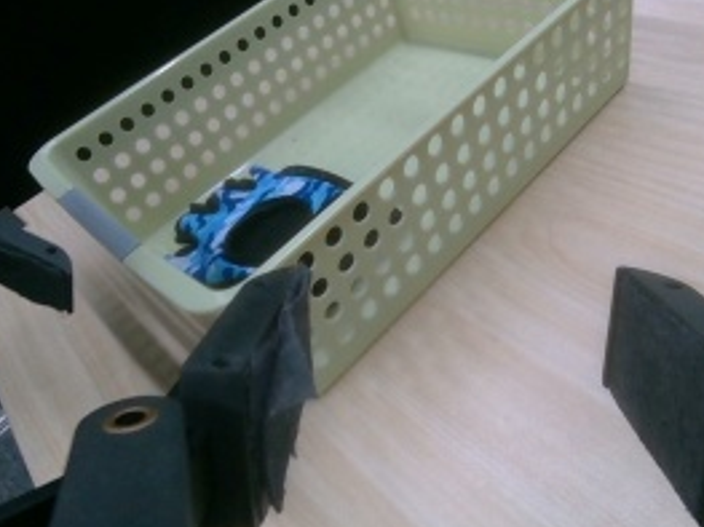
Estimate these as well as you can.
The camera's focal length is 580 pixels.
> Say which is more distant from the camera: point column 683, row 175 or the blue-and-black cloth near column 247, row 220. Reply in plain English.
Of point column 683, row 175 and the blue-and-black cloth near column 247, row 220, the camera is farther from the blue-and-black cloth near column 247, row 220.
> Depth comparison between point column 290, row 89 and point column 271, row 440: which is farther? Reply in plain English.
Given point column 290, row 89 and point column 271, row 440, the farther one from the lens is point column 290, row 89.
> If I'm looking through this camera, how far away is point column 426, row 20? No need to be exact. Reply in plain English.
Measured from the camera, point column 426, row 20 is 43 centimeters away.
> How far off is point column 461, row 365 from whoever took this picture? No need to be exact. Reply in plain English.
Point column 461, row 365 sits 25 centimeters from the camera.
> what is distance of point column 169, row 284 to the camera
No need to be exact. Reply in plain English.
In this image, the depth of point column 169, row 284 is roughly 22 centimeters.
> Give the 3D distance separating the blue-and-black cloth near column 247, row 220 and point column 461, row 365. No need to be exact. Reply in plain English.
The distance from the blue-and-black cloth near column 247, row 220 to point column 461, row 365 is 15 centimeters.
